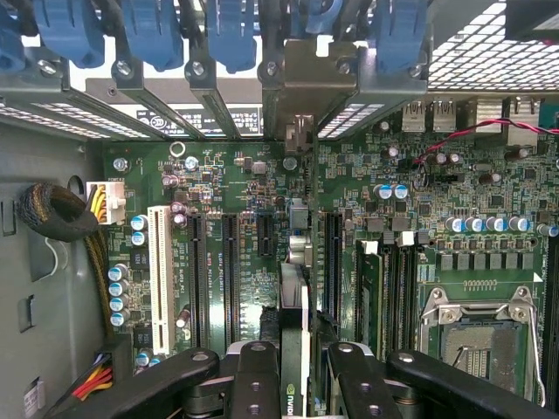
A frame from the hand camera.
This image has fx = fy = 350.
camera range to the green motherboard at <261, 192>: 20.7cm
the spot at <307, 101> depth (from camera): 11.0cm
the spot at <351, 224> vs the spot at <18, 294> farther: the spot at <351, 224>
nearer of the spot at <474, 366> and the gpu at <295, 324>: the gpu at <295, 324>
